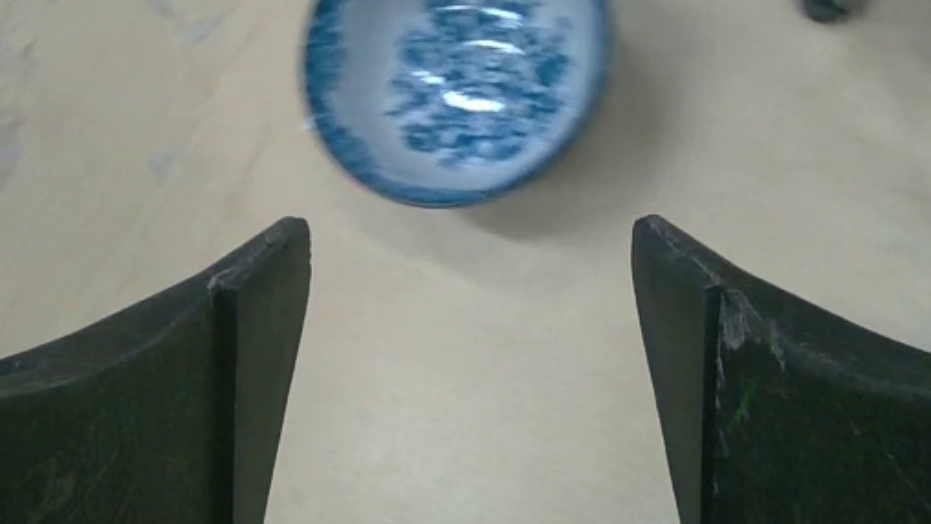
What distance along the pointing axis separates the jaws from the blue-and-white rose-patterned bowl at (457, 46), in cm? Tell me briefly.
14.3 centimetres ahead.

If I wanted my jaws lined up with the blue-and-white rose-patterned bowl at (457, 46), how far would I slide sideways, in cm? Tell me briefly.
Approximately 0.6 centimetres to the left.

